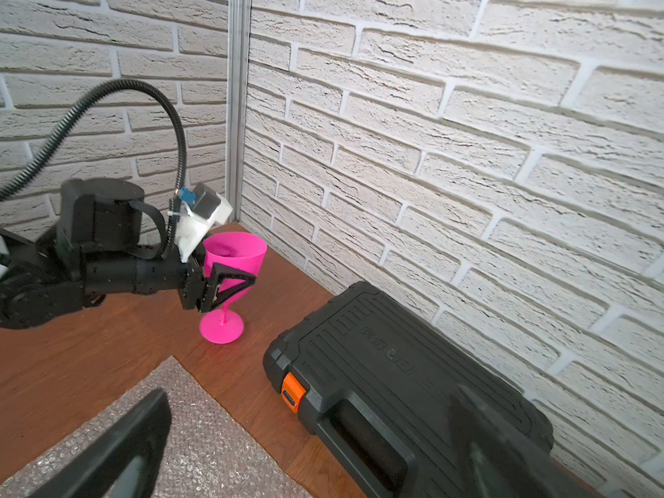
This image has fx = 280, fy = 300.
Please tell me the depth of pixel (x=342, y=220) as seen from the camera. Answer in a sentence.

That's 25.0 inches.

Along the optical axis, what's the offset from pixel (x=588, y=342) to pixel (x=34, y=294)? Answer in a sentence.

Depth difference is -7.6 inches.

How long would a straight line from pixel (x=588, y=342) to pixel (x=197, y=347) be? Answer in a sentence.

That's roughly 23.7 inches.

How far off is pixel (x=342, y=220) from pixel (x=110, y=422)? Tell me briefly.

Estimated: 20.1 inches.

